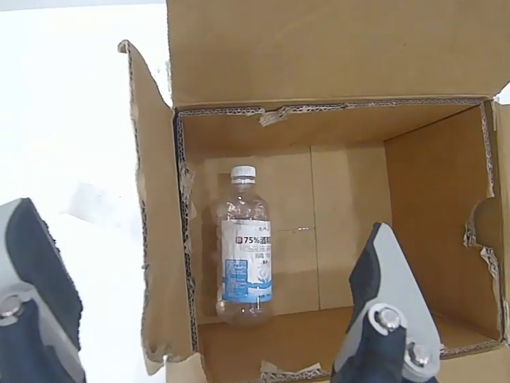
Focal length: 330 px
**Is the pixel column number of the cardboard box at <344, 65> lower than that of the image's centre column?**
No

**For someone facing the lens head-on, which arm, right or left, could reach the cardboard box at <344, 65> without crossing their body?**
Left

